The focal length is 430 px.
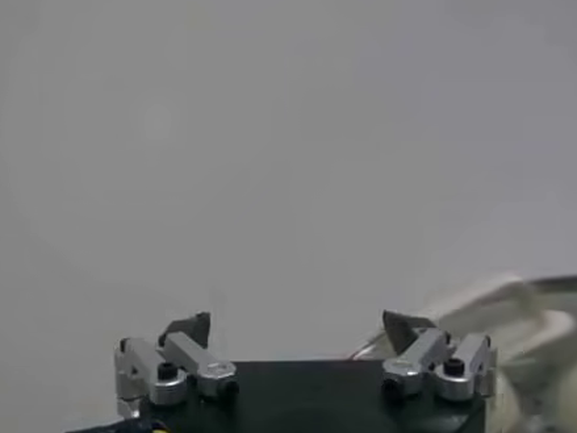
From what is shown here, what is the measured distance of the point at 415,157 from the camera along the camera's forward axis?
1.519 feet

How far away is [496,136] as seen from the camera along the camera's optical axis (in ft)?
1.518

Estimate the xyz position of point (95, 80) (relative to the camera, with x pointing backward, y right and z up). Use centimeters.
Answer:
(-44.9, -20.5, 14.3)

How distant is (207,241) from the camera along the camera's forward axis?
1.488ft

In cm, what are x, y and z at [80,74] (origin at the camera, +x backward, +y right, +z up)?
(-44.8, -22.0, 15.0)

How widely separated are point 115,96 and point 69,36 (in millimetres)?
81

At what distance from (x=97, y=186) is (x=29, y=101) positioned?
0.375ft

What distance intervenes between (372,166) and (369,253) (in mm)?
92

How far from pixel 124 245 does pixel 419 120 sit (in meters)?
0.340

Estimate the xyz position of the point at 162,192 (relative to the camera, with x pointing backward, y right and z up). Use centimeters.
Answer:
(-45.2, -13.4, 2.5)

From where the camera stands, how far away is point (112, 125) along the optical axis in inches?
17.71

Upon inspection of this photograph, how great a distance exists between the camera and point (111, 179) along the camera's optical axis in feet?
1.473

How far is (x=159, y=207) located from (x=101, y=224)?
0.063 metres

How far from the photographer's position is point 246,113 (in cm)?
45.8

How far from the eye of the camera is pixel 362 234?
1.506 ft

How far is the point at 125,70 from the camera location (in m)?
0.451

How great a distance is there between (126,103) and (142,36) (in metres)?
0.073

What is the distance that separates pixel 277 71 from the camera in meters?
0.460
